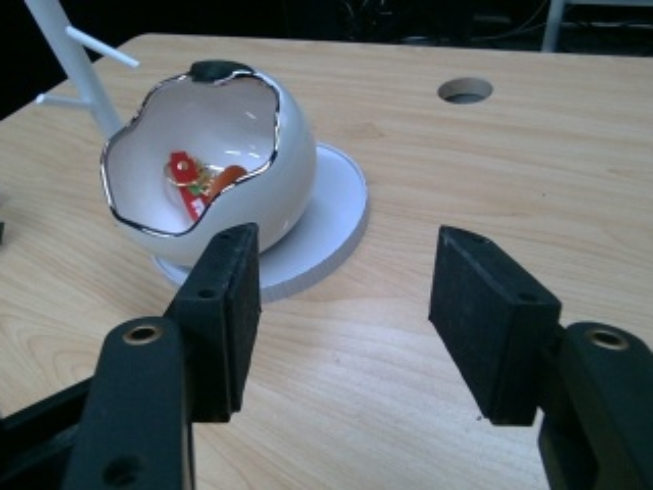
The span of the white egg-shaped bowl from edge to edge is 12 cm.
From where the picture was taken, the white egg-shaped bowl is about 32 cm away.
